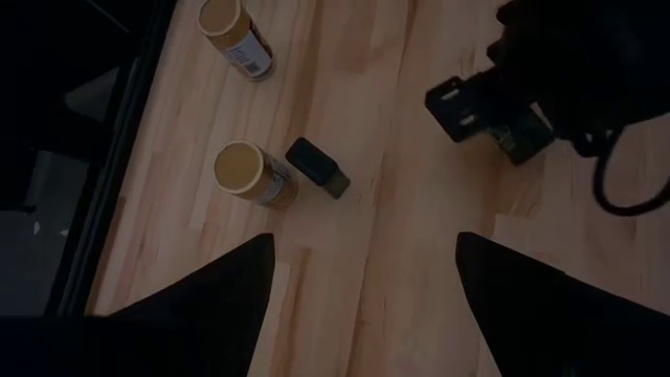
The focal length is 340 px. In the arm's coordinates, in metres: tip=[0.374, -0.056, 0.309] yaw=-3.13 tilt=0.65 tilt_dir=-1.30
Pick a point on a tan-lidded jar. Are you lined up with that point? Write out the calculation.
Tan-lidded jar: pixel (254, 177)
Going straight down, the gripper lands at: (397, 278)
Offset right in the image: about -0.135 m
Offset up in the image: about 0.099 m
Image right, in the arm's axes = (cos(yaw), sin(yaw)) = (cos(-3.13), sin(-3.13)) = (-1.000, -0.012)
Image up, in the arm's axes = (-sin(yaw), cos(yaw)) = (0.012, -1.000)
Move = offset right * image right + offset up * image up = -0.135 * (-1.000, -0.012) + 0.099 * (0.012, -1.000) = (0.136, -0.097) m
Target = tip + move = (0.374, -0.056) + (0.136, -0.097) = (0.510, -0.153) m
Distance to move = sqrt(0.136^2 + (-0.097)^2) = 0.167 m
Lined up (within 0.02 m)? 0.167 >= 0.02, so no
